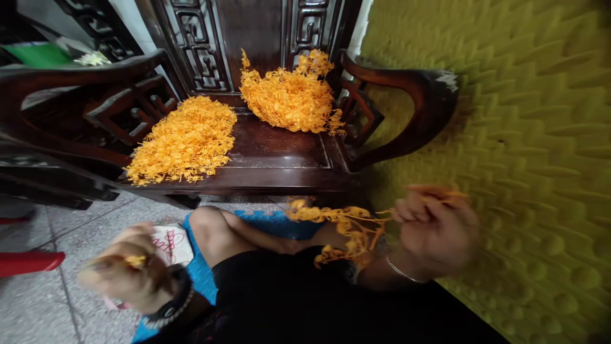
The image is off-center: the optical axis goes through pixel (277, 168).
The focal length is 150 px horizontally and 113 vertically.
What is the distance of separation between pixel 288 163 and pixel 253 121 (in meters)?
0.29

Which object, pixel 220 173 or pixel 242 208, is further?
pixel 242 208

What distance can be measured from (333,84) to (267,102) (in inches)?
10.10

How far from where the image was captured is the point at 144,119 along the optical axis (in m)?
0.42

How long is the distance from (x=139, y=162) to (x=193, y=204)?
33.5 centimetres

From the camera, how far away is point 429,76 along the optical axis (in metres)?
0.19

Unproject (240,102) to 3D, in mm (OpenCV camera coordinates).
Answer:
(-154, -363, 621)

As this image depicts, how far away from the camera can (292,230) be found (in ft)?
1.94

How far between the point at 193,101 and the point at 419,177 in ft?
2.32

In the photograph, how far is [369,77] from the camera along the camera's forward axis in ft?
1.02

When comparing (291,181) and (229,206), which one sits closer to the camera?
(291,181)

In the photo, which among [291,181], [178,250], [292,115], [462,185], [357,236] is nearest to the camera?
[462,185]

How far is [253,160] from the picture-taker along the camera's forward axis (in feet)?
1.41

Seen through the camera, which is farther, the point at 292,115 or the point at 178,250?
the point at 178,250

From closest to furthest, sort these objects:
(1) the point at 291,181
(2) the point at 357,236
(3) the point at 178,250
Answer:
1. (2) the point at 357,236
2. (1) the point at 291,181
3. (3) the point at 178,250

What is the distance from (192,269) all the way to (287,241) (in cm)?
34.6

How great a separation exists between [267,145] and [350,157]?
0.25 meters

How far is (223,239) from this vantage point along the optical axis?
0.47 meters

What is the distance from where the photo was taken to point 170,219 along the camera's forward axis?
0.63m

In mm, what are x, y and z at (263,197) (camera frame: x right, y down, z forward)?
(-66, 174, 705)

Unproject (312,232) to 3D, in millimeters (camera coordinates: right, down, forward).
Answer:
(141, 337, 609)

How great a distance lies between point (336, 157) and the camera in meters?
0.44

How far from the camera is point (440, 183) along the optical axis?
259 millimetres
